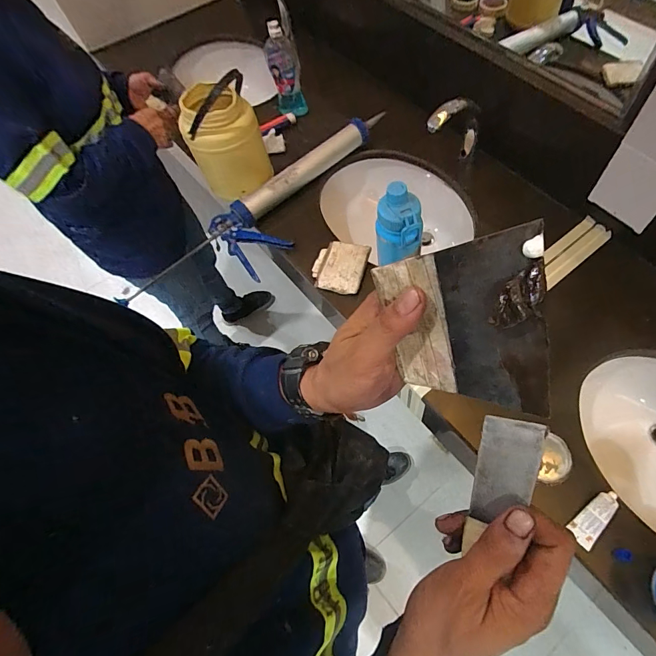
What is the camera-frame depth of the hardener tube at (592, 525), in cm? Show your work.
Opposite edges: (617, 497), (575, 540)
Actual size parallel to the image plane ≈ 9.9 cm
Apparent size = √((617 - 575)² + (540 - 497)²) = 60 px
Focal length ≈ 370 px
Depth = focal length × actual size / apparent size = 370 × 9.9 / 60 = 61.0 cm
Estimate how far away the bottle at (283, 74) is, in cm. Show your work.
Opposite edges: (271, 19), (297, 117)
Actual size parallel to the image plane ≈ 26.9 cm
Apparent size = √((297 - 271)² + (117 - 19)²) = 101 px
Depth = focal length × actual size / apparent size = 370 × 26.9 / 101 = 98.5 cm
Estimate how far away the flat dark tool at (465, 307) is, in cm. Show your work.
Opposite edges: (540, 218), (541, 420)
Actual size parallel to the image plane ≈ 11.8 cm
Apparent size = √((541 - 540)² + (420 - 218)²) = 202 px
Depth = focal length × actual size / apparent size = 370 × 11.8 / 202 = 21.6 cm
